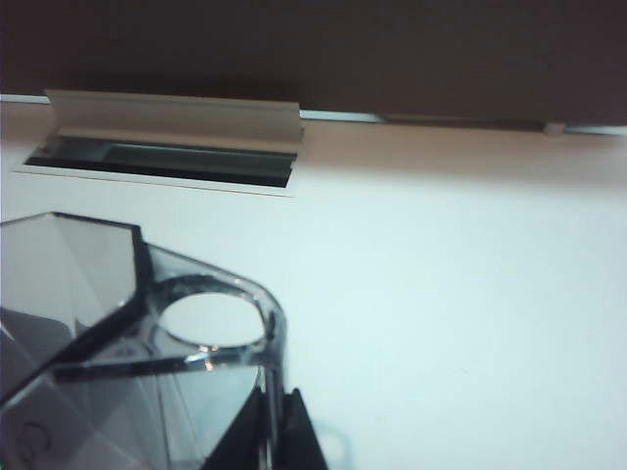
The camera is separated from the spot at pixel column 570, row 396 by 36 centimetres.
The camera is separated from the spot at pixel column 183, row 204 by 53 centimetres.
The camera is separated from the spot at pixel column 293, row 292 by 44 centimetres.
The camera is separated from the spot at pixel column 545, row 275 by 43 centimetres.
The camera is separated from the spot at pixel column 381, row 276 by 44 centimetres.
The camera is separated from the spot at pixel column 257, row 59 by 56 centimetres.
